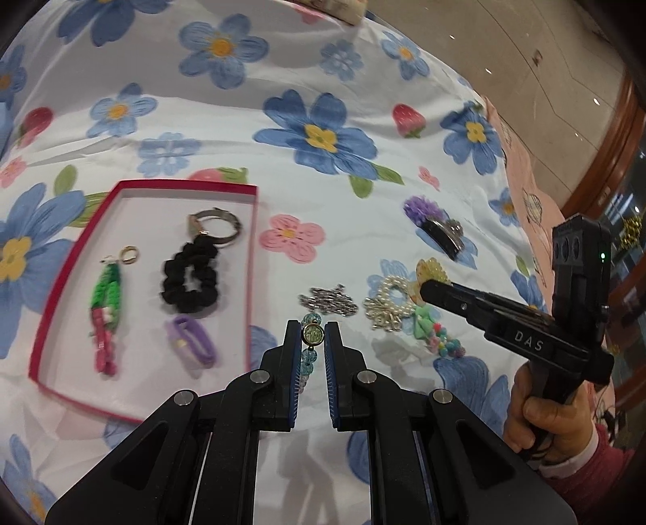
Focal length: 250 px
estimated 3D distance, the floral bedspread @ (282,81) to the black scrunchie @ (189,278) (millimetres)	442
larger camera distance pixel (162,370) or the floral bedspread @ (282,81)	floral bedspread @ (282,81)
the black scrunchie @ (189,278) camera distance (millimetres)	216
